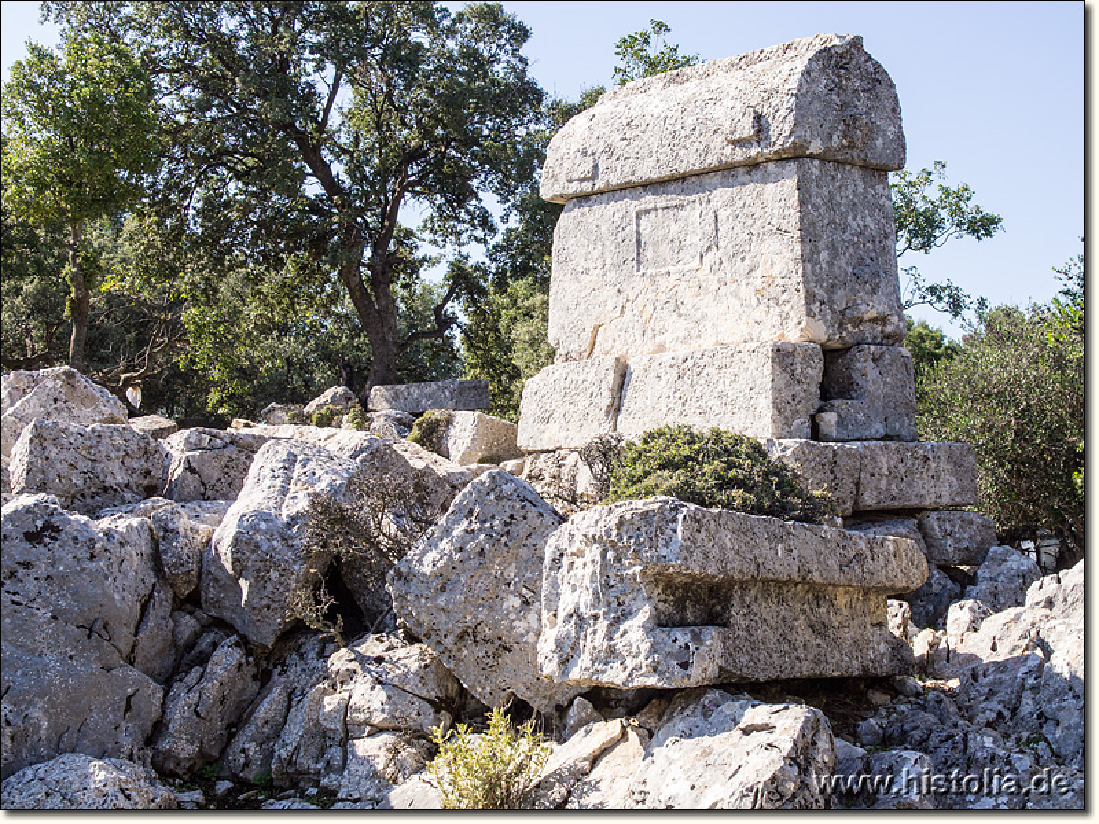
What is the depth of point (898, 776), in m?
5.281
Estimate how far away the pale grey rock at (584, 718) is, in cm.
626.6
